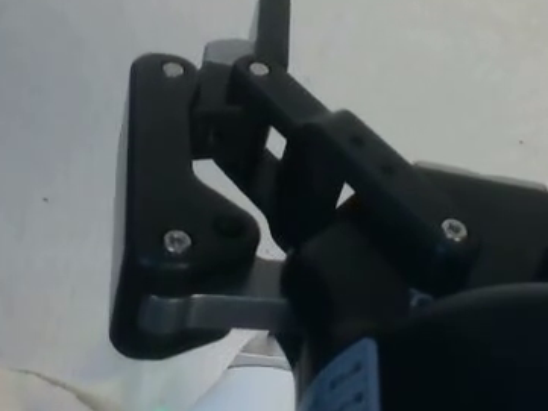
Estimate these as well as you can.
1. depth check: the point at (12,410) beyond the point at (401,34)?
yes
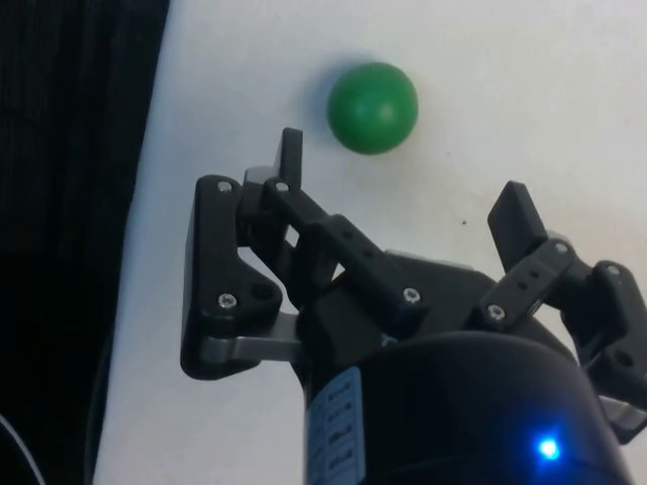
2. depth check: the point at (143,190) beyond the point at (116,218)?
no
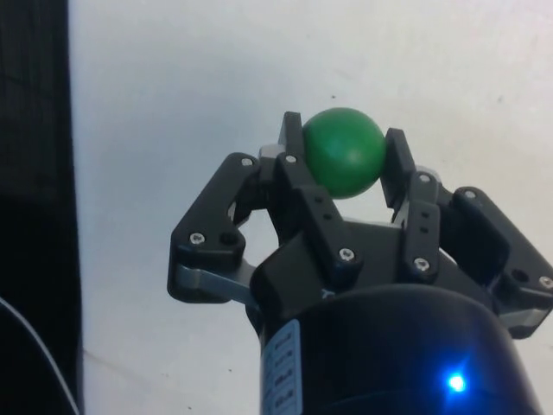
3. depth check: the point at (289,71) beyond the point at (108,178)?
no
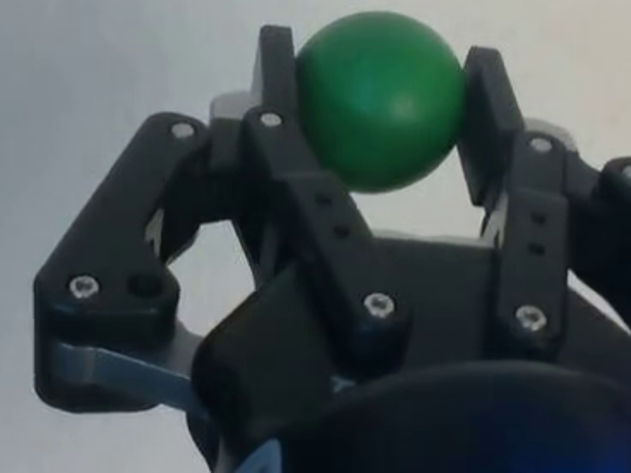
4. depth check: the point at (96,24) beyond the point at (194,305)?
no
